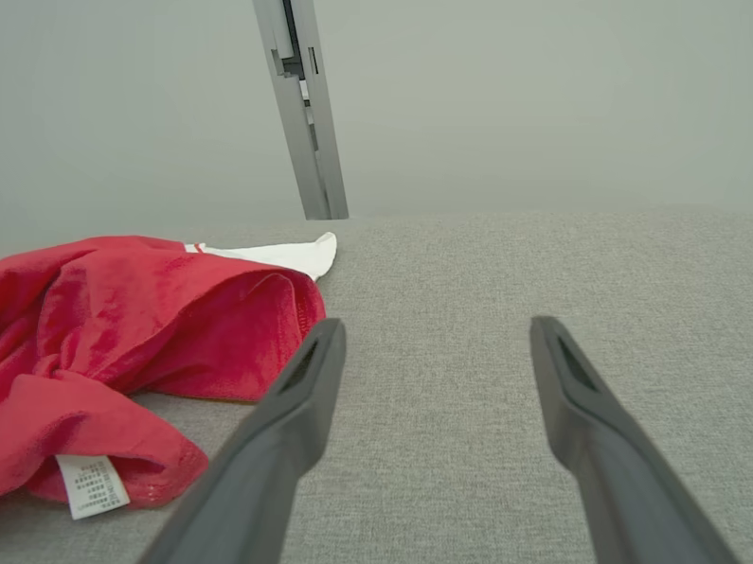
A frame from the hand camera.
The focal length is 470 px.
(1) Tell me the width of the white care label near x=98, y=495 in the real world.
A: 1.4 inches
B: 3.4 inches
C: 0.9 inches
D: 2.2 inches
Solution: C: 0.9 inches
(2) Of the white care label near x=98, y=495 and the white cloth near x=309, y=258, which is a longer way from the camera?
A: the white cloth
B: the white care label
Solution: A: the white cloth
